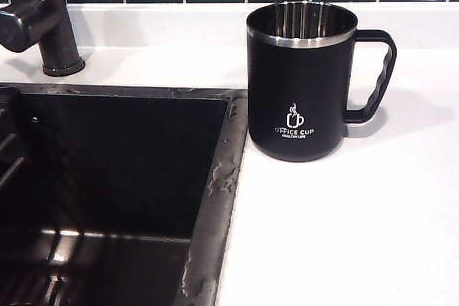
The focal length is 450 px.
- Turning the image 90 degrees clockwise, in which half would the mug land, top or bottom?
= bottom
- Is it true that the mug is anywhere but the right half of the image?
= no
